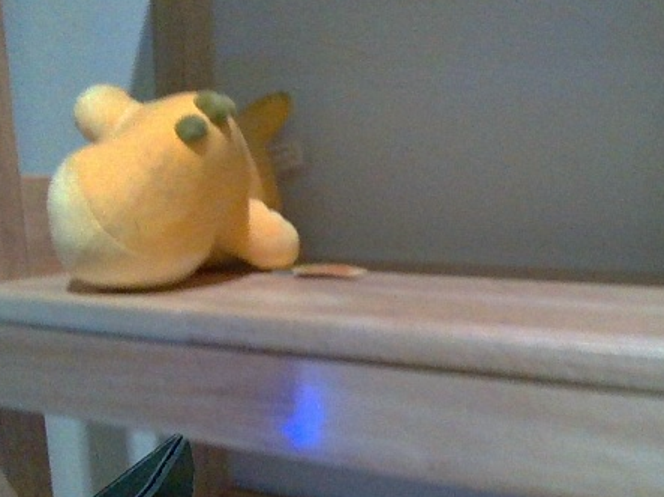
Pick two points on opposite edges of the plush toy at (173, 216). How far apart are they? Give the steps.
Real span: about 12.3 cm
Edge pixels: (173, 95), (173, 282)
Apparent span = 282 - 95 = 187 px
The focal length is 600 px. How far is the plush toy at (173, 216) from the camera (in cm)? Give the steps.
Distance from the camera = focal length * real span / apparent span = 600 * 12.3 / 187 = 39.5 cm
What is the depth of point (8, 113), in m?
0.400
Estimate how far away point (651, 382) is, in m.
0.252
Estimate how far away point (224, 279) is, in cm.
44.1
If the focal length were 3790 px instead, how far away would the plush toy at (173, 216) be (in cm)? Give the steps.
Distance from the camera = focal length * real span / apparent span = 3790 * 12.3 / 187 = 249.3 cm
